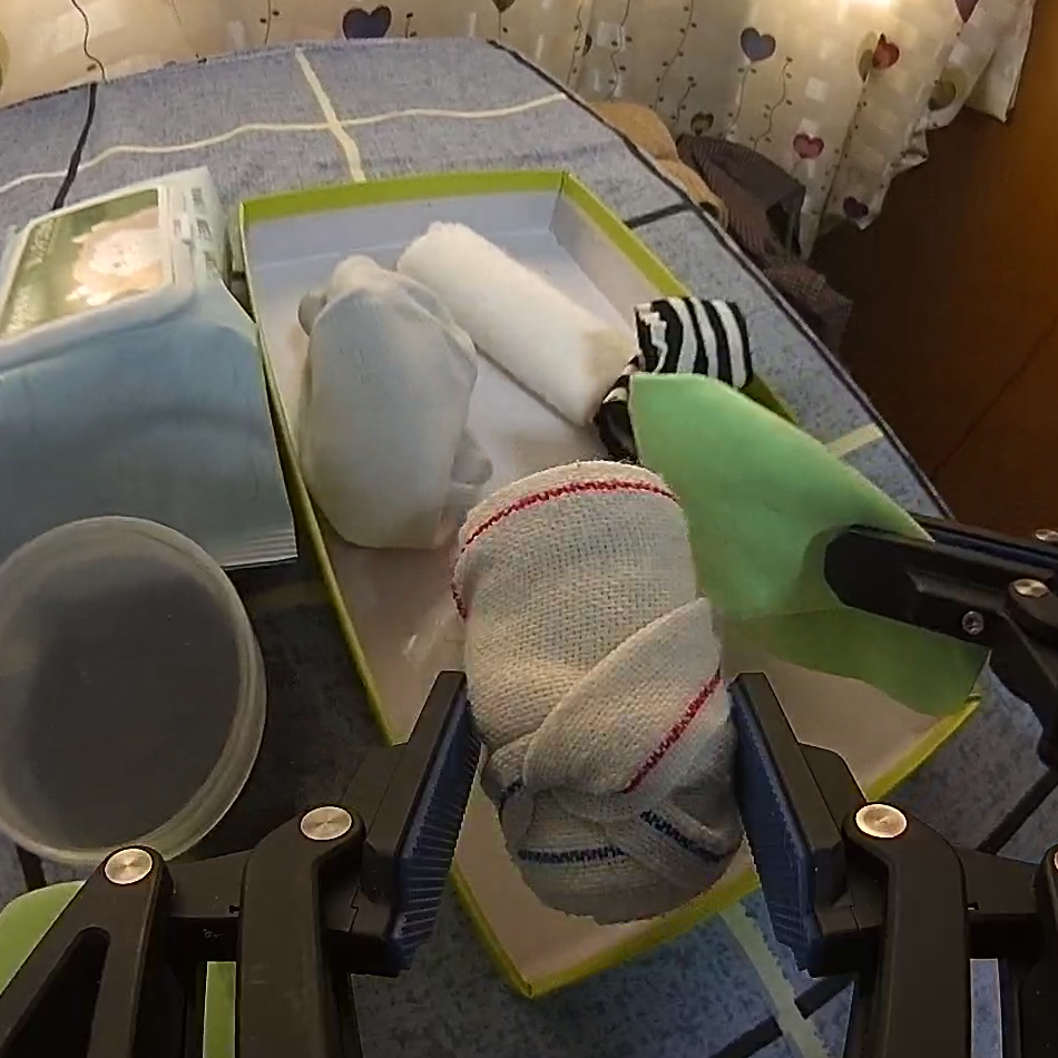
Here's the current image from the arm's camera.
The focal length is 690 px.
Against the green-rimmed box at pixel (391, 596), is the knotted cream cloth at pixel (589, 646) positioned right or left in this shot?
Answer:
Right
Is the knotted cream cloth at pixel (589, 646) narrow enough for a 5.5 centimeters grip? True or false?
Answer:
True
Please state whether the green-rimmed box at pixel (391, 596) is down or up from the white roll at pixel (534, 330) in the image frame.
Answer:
Down
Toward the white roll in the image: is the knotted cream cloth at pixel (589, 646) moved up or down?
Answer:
Up
